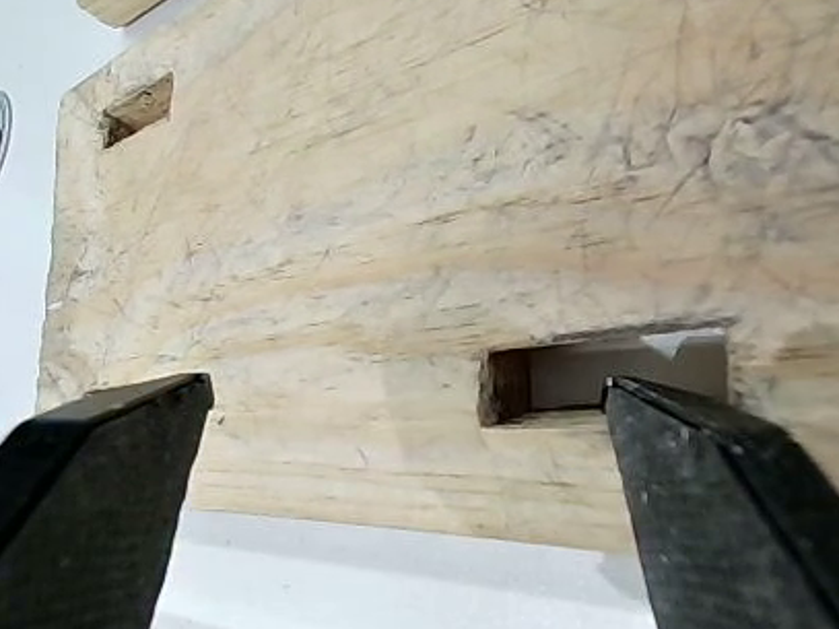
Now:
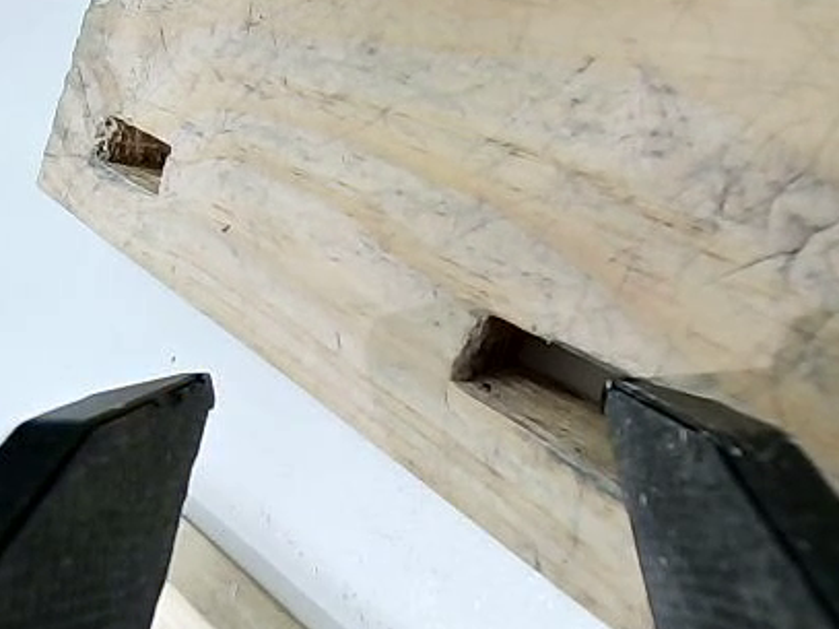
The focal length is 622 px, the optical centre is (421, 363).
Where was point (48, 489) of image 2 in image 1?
on the gripper
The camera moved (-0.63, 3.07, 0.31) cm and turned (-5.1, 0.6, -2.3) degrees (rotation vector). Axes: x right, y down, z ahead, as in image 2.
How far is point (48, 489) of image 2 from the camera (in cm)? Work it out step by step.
Match in image 1: it moves with the camera, so can't triangulate
Estimated depth ≈ 6.1 cm
